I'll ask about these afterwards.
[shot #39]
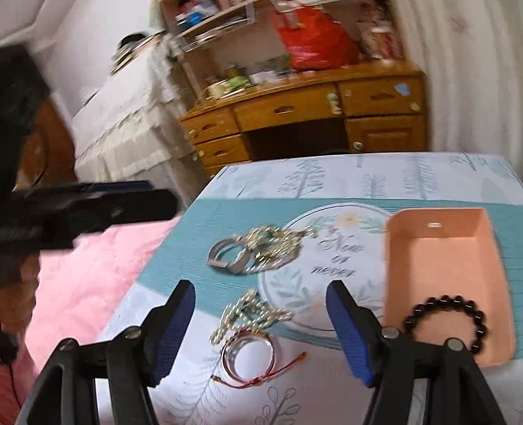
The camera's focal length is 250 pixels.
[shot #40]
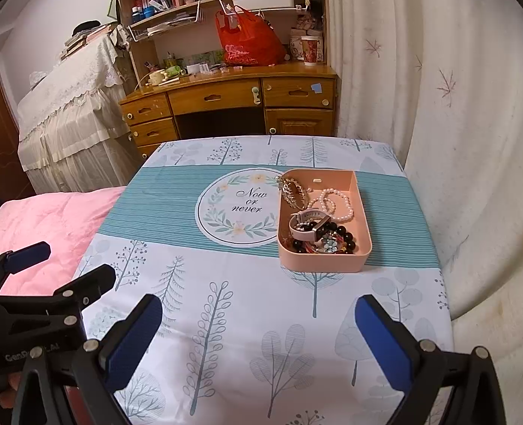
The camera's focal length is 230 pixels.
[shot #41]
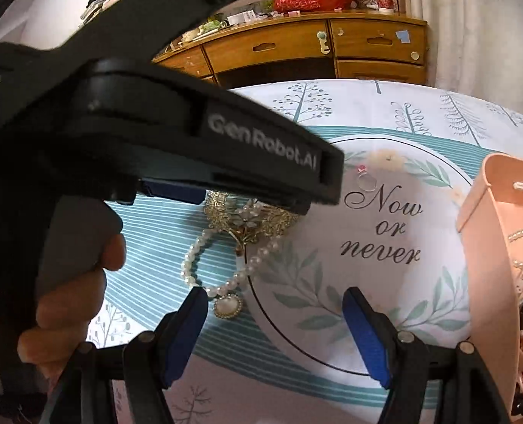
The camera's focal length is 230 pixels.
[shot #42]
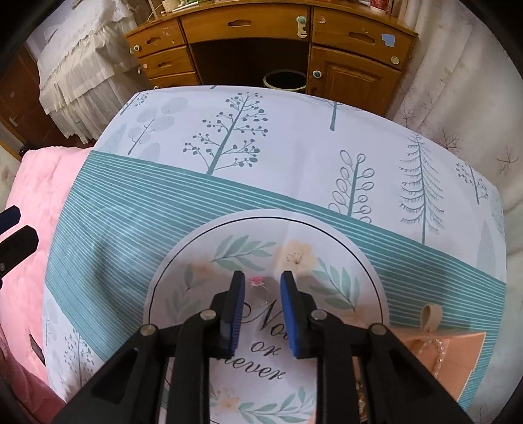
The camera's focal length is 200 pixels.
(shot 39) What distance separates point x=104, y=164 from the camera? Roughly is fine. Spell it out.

one thousand five hundred seventy-two millimetres

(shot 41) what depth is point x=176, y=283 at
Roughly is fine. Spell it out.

one hundred fifty-nine millimetres

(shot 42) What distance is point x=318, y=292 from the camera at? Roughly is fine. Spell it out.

one hundred thirty-seven millimetres

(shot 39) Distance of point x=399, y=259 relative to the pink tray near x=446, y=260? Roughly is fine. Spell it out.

sixty-one millimetres

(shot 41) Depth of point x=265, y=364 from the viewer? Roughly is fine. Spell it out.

one hundred nine millimetres

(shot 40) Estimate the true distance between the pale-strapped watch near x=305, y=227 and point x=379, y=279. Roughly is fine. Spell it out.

one hundred thirty-six millimetres

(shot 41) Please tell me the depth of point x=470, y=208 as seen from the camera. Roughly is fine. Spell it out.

one hundred millimetres

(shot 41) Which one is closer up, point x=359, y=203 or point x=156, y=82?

point x=156, y=82

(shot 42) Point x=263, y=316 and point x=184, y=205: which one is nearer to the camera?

point x=263, y=316

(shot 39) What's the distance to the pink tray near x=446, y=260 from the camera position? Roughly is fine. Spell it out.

two hundred sixteen millimetres

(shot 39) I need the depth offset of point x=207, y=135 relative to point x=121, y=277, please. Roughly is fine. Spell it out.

five hundred ninety millimetres

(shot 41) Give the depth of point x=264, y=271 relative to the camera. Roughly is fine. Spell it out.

one hundred forty-six millimetres

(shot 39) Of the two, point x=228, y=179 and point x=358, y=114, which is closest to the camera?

point x=228, y=179

